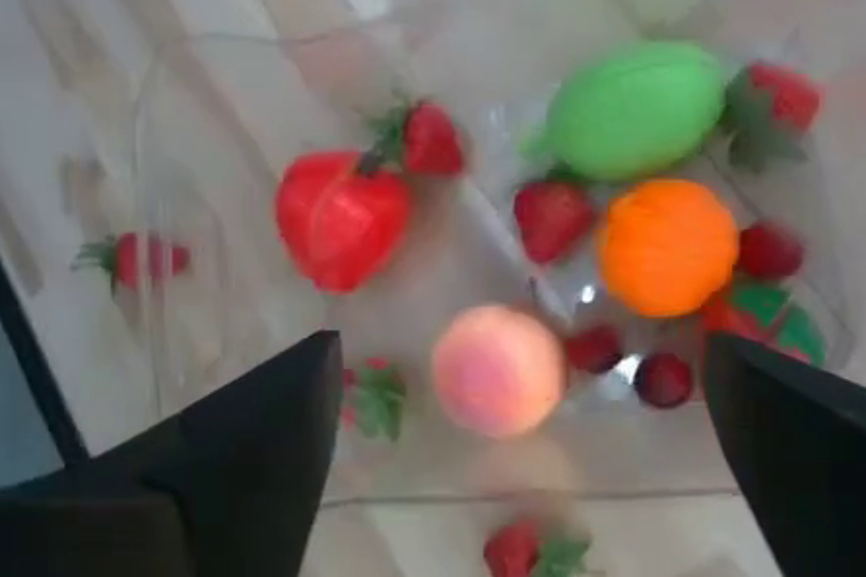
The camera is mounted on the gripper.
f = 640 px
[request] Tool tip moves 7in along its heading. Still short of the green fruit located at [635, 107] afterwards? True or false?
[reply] false
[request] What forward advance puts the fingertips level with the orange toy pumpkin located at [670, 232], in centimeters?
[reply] 12.4cm
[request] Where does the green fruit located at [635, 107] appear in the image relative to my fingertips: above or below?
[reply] above
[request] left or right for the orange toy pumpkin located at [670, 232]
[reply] right
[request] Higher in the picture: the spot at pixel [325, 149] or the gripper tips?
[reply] the spot at pixel [325, 149]
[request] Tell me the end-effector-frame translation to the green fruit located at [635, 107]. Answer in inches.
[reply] right: 1.8in, up: 0.9in, forward: 5.5in
